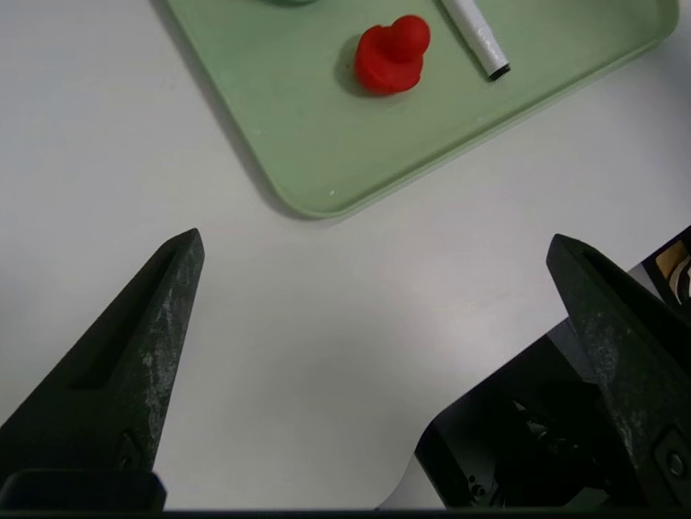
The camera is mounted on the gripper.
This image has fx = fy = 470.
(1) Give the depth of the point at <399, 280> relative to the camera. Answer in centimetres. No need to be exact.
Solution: 30
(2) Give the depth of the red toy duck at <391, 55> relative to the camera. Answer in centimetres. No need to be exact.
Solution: 29
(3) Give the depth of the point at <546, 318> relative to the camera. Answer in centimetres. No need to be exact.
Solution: 33
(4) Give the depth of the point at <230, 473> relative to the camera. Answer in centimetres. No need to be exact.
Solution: 26
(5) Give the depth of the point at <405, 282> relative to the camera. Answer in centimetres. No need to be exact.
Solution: 30
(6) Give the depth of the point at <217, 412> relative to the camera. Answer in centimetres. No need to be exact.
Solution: 26
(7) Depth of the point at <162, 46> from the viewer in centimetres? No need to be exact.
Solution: 28
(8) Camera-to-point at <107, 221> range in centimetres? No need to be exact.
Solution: 26
